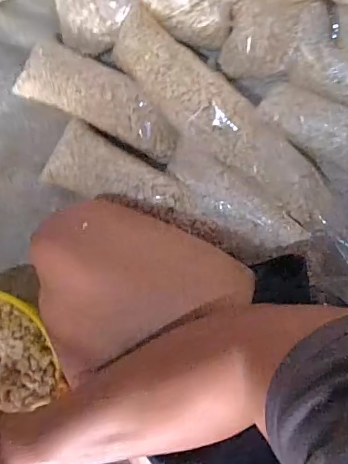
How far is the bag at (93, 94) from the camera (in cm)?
54.9
